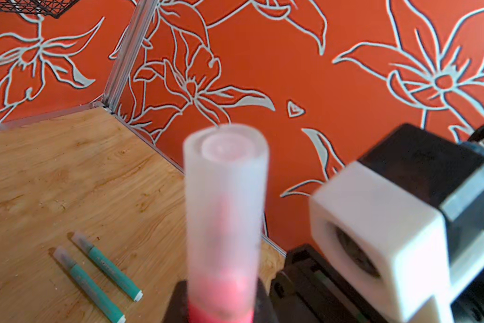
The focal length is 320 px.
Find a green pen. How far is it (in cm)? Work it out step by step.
Location: (81, 241)
Endpoints: (73, 234), (140, 298)
Apparent span = √((140 − 73)² + (298 − 234)²) = 93 px
Actual span ≈ 13.6 cm
Depth = focal length × actual span ÷ apparent span = 320 × 13.6 ÷ 93 = 46.8 cm
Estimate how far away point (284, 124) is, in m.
0.737
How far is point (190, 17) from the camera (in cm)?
77.9
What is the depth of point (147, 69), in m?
0.852
